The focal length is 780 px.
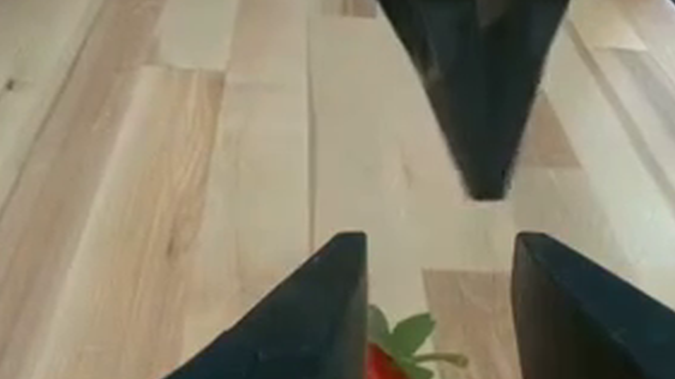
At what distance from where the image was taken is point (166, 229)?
31.6cm

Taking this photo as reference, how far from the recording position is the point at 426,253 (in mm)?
319

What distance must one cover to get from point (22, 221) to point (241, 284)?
9.2 cm

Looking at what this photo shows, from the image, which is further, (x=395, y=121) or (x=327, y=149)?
(x=395, y=121)

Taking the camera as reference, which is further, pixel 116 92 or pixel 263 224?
pixel 116 92

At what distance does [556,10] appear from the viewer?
8.03 inches

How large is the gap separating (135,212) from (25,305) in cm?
6.0

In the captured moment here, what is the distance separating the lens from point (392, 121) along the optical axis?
1.299 ft

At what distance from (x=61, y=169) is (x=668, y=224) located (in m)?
0.270

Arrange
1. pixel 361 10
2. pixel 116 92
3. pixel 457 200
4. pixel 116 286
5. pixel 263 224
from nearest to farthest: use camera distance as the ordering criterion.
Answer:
pixel 116 286
pixel 263 224
pixel 457 200
pixel 116 92
pixel 361 10

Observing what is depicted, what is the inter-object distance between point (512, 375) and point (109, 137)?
0.208 metres

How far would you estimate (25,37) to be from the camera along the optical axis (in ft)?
1.399

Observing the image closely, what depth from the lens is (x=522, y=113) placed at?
0.209 m

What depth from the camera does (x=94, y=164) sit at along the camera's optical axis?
0.344 metres

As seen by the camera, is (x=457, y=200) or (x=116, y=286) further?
(x=457, y=200)

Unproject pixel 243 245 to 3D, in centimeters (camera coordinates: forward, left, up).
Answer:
(31.2, 3.7, -2.2)

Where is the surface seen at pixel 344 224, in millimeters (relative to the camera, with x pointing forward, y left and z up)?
(329, -3, -14)

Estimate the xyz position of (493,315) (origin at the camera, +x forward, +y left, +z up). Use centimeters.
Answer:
(29.4, -5.9, -4.7)

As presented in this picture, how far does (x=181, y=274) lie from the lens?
0.297 m

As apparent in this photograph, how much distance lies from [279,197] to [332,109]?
0.079m

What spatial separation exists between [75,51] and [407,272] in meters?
0.227

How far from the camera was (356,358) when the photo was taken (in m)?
0.086

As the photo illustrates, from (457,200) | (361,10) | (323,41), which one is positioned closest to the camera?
(457,200)
